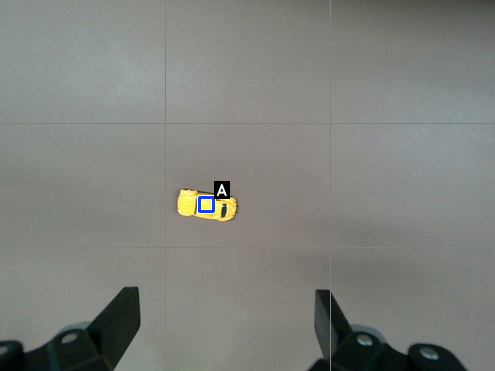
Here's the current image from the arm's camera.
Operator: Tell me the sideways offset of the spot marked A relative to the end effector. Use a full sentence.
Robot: Relative to the jaws, the side-to-side position of the spot marked A is 60 mm left.
